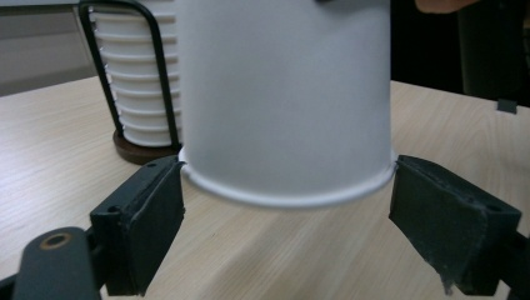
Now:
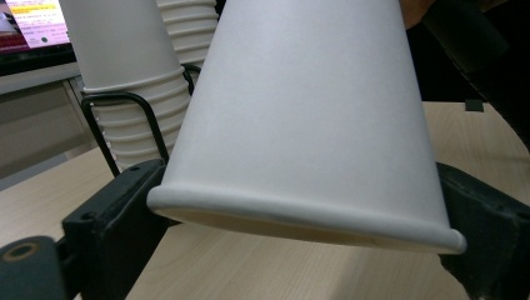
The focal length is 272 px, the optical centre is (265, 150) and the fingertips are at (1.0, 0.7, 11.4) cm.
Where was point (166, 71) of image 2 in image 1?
out of view
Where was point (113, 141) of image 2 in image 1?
[110, 60]
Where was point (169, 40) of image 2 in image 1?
out of view
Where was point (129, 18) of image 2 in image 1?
out of view
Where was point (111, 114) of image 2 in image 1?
[112, 25]
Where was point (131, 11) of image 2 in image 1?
out of view
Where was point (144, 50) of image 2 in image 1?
out of view
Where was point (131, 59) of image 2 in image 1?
out of view
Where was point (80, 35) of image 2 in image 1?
out of view
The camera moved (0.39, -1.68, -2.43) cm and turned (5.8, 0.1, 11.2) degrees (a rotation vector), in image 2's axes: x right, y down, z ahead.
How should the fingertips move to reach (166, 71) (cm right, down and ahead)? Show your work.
Match in image 1: out of view, so can't triangulate
Depth ≈ 23.0 cm
Right of the camera = (x - centre x) * depth / focal length = (166 - 265) * 23.0 / 272 = -8.4 cm
Down from the camera = (y - centre y) * depth / focal length = (71 - 150) * 23.0 / 272 = -6.7 cm
Offset = (right, down, depth) - fingertips = (-8.4, -6.7, 23.0) - (1.0, 0.7, 11.4) = (-9.4, -7.4, 11.6) cm
Would closing now pinch that exact spot? no
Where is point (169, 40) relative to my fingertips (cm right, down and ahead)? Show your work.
Match in image 1: out of view, so can't triangulate
Depth ≈ 24.0 cm
Right of the camera = (x - centre x) * depth / focal length = (169 - 265) * 24.0 / 272 = -8.5 cm
Down from the camera = (y - centre y) * depth / focal length = (40 - 150) * 24.0 / 272 = -9.7 cm
Offset = (right, down, depth) - fingertips = (-8.5, -9.7, 24.0) - (1.0, 0.7, 11.4) = (-9.5, -10.4, 12.6) cm
Would closing now pinch that exact spot? no
